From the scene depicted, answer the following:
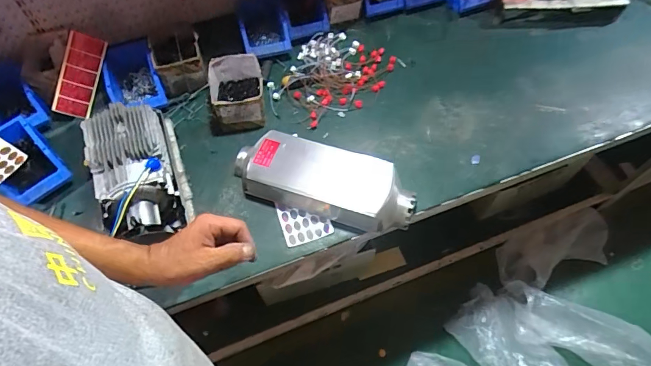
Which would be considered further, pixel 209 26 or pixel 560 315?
pixel 560 315

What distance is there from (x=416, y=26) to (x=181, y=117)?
672 mm

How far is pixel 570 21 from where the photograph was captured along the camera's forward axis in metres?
1.095

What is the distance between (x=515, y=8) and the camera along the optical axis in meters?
1.087

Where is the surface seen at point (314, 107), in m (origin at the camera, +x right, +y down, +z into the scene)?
(-0.027, -0.184, 0.980)

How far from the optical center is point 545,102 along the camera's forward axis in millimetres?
984

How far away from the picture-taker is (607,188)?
4.856 feet

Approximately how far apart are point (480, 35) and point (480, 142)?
13.83 inches

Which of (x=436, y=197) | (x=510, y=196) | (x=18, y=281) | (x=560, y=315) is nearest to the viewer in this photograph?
(x=18, y=281)

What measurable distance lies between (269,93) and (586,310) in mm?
1196

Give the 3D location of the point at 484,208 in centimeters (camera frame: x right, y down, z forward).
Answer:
(56.8, 9.3, 144.5)

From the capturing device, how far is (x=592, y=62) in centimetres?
106.0

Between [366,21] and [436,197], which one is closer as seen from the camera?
[436,197]

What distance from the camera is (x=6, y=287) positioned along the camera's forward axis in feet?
0.699

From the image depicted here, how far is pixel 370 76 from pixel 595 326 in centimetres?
106.7

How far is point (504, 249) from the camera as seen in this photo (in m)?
1.408

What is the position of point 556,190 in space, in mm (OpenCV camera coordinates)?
(872, 29, 1523)

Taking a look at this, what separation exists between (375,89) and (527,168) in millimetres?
393

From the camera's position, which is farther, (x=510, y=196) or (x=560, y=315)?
(x=510, y=196)

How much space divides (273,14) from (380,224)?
0.615 m

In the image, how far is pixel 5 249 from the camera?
0.233 meters

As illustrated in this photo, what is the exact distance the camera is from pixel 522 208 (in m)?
1.561

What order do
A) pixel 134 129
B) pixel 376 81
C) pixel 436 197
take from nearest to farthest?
pixel 134 129
pixel 436 197
pixel 376 81
